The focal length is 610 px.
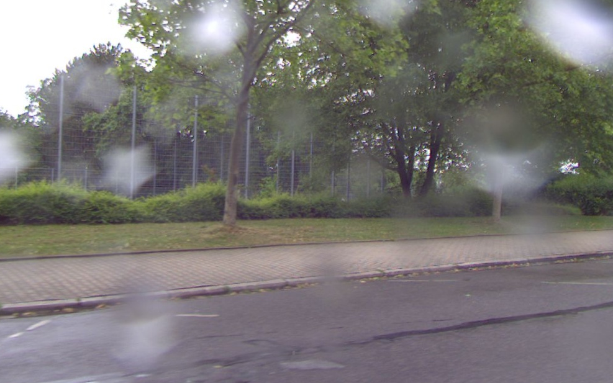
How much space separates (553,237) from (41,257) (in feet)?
43.4

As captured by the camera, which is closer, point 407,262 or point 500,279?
point 500,279

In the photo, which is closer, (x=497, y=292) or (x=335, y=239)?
(x=497, y=292)

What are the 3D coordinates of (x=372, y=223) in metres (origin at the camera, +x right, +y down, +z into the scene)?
(1.82, 0.87, 17.58)

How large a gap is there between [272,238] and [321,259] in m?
2.26

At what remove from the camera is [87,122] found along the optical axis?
45452mm

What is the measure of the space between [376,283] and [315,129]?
12272 mm

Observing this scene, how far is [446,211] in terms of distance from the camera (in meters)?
23.0

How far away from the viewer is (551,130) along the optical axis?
2639 centimetres

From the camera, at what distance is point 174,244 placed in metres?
12.0

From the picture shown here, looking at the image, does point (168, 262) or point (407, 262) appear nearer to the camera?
point (168, 262)

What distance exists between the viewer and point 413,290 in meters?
9.01

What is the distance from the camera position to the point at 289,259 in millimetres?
11168

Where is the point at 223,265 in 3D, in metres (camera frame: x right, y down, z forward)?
(-1.41, 1.19, 10.17)

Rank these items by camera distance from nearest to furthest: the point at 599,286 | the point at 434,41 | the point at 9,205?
the point at 599,286, the point at 9,205, the point at 434,41

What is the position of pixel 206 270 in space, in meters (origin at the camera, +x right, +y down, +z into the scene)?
(-1.61, 1.21, 9.67)

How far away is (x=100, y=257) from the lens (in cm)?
1025

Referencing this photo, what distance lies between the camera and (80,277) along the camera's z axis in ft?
28.0

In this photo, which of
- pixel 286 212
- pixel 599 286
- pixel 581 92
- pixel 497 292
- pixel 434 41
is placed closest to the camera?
pixel 497 292

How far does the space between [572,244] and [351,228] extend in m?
5.35

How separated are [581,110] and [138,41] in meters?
17.9

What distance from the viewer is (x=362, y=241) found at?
1427 centimetres

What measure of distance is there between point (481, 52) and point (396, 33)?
373 inches
